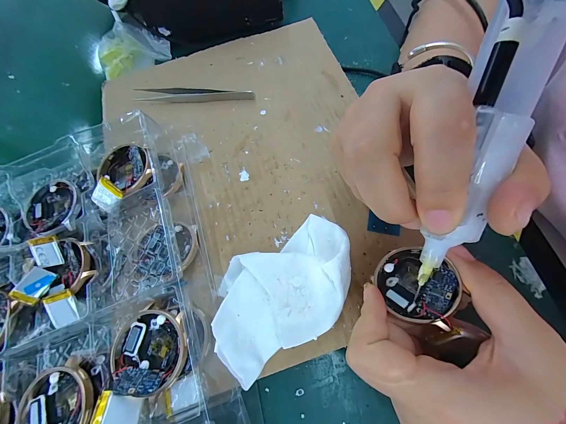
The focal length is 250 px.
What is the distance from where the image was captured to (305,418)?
0.524 feet

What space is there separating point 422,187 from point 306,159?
134 millimetres

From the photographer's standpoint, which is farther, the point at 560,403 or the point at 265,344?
the point at 265,344

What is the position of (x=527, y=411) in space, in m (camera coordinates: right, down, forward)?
(0.096, 0.079, 0.101)

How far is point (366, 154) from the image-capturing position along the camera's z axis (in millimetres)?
103

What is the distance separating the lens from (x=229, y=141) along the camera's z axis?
0.778 ft

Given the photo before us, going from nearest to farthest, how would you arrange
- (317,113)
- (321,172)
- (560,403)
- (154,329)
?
1. (560,403)
2. (154,329)
3. (321,172)
4. (317,113)

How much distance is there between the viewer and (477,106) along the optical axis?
96 millimetres

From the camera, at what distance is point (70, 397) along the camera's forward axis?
153mm

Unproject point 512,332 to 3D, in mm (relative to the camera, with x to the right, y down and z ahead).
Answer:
(104, 54, 115)

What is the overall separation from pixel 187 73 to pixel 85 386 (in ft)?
0.932

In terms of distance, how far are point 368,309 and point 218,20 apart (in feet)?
1.100

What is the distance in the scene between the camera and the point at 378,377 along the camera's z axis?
0.376 ft

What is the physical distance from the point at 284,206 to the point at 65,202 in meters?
0.177

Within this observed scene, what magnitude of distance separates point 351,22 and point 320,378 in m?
0.381

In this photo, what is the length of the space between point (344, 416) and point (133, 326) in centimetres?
14.1

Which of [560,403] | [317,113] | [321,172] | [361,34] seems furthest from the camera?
[361,34]

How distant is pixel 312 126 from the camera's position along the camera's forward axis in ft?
0.783

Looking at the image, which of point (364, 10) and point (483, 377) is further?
point (364, 10)

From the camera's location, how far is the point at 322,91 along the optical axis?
258 mm

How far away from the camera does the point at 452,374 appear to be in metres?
0.110

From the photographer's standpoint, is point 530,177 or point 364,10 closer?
point 530,177

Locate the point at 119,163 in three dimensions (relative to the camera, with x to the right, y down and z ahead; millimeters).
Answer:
(-134, -39, 209)
